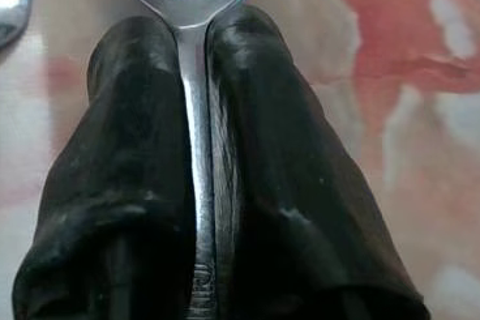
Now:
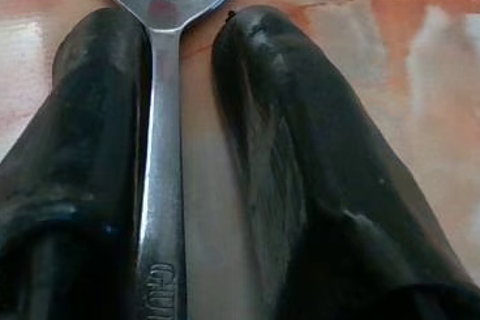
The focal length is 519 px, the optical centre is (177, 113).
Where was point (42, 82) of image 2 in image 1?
hidden
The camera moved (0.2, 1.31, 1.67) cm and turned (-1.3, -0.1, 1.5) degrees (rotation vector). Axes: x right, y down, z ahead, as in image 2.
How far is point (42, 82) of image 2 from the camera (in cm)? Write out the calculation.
Match in image 1: hidden, so can't triangulate
Estimated depth ≈ 10.0 cm
